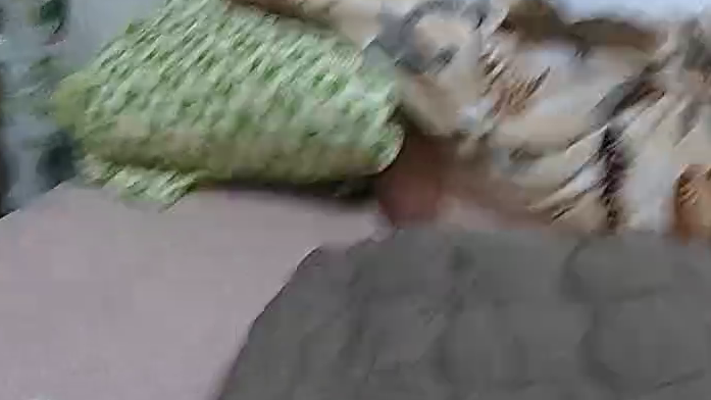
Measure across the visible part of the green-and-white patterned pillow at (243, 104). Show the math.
True span: about 34.5 cm
Edge pixels: (150, 196), (318, 31)
Span in pixels = sqrt((318 - 150)^2 + (196 - 31)^2) = 235 px
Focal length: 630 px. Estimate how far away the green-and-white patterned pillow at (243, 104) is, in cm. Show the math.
Depth = focal length * true span / span in pixels = 630 * 34.5 / 235 = 92.5 cm
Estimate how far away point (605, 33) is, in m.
0.89
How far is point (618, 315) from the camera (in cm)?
38.7
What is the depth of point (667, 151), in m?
0.80
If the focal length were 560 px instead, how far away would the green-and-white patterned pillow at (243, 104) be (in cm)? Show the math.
Depth = focal length * true span / span in pixels = 560 * 34.5 / 235 = 82.2 cm
